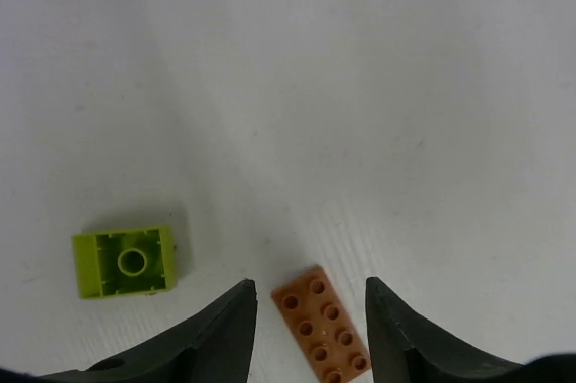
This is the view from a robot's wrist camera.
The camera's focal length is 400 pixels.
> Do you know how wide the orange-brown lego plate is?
Approx. 3.1 centimeters
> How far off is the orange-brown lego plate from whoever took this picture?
Approx. 21.8 centimeters
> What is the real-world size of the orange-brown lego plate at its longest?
Approx. 6.5 centimeters
